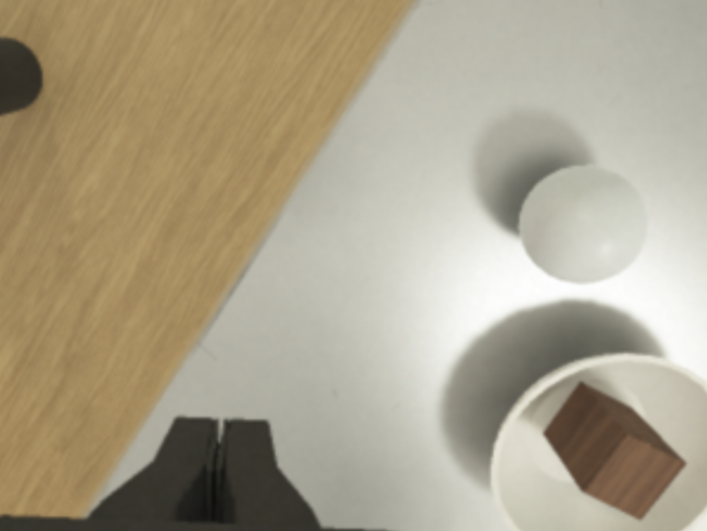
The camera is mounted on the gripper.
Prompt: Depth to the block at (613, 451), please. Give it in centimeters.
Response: The block at (613, 451) sits about 33.3cm away.

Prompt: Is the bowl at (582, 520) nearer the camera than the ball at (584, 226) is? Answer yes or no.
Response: no

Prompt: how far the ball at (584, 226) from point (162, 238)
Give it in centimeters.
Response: That's roughly 73.4cm.

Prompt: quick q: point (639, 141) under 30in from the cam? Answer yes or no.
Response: yes

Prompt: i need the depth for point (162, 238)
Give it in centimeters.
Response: It's roughly 95.3cm from the lens.

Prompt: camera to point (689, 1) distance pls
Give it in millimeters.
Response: Roughly 335mm from the viewpoint.

